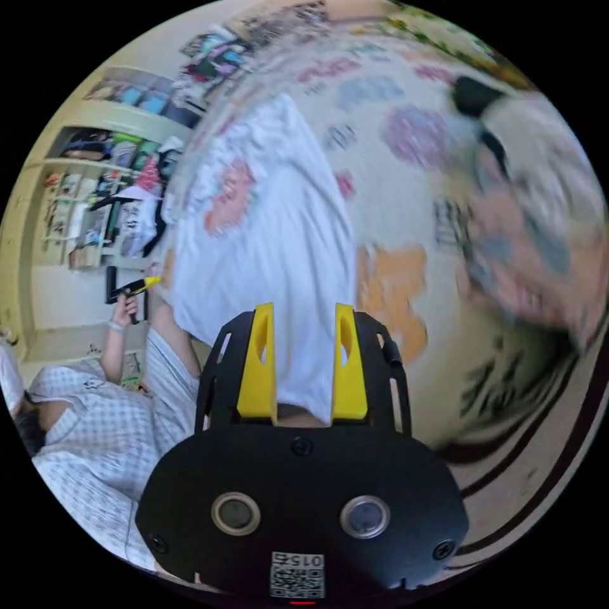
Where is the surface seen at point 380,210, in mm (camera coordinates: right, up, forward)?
(92, 121, 188)

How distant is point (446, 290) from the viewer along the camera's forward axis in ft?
0.523

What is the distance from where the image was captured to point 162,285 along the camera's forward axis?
548 mm

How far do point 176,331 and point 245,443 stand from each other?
599 millimetres

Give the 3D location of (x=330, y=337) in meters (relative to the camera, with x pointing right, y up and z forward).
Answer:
(0.032, -0.035, 0.225)

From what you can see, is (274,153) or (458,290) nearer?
(458,290)

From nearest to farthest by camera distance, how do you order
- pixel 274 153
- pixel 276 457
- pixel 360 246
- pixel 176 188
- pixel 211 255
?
pixel 276 457 < pixel 360 246 < pixel 274 153 < pixel 211 255 < pixel 176 188

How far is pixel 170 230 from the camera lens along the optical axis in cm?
54.9

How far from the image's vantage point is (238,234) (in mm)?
309

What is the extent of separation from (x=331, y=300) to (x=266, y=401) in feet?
0.572

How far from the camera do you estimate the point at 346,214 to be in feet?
0.692

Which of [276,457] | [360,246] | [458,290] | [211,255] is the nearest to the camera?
[276,457]

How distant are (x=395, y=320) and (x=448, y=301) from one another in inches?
2.58

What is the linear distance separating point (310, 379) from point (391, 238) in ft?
0.697

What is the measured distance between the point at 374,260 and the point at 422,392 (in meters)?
0.169

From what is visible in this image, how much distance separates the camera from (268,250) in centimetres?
27.3

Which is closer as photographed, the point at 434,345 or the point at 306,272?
the point at 434,345

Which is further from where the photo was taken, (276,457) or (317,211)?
(317,211)

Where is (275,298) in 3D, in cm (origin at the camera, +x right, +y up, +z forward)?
(-4.7, 1.7, 26.9)

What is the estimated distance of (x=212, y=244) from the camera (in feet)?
1.175

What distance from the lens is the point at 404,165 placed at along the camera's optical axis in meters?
0.166

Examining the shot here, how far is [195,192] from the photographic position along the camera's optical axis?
0.435 metres

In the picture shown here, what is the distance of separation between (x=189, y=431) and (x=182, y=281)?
405mm
